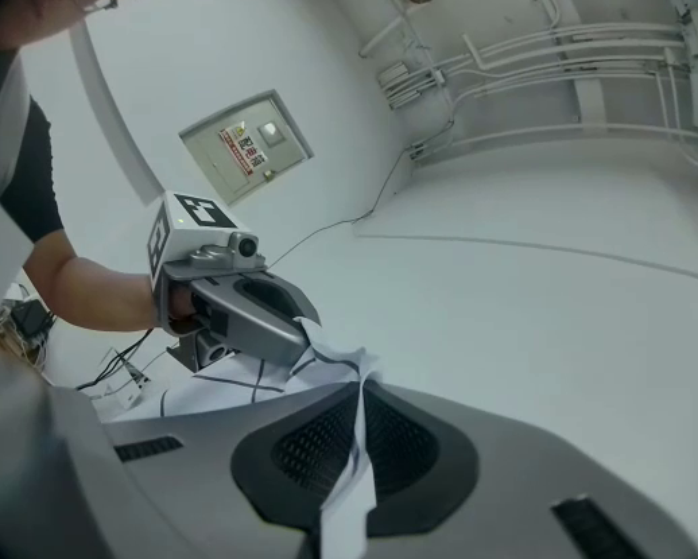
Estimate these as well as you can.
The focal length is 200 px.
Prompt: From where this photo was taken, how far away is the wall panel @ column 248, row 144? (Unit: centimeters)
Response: 93 cm

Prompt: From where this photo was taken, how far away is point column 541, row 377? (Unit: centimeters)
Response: 23 cm

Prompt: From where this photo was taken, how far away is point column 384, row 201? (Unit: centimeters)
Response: 136 cm

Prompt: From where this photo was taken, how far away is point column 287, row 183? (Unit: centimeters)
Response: 106 cm

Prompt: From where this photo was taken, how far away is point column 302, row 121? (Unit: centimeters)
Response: 102 cm

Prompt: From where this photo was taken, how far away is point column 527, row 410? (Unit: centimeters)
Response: 21 cm

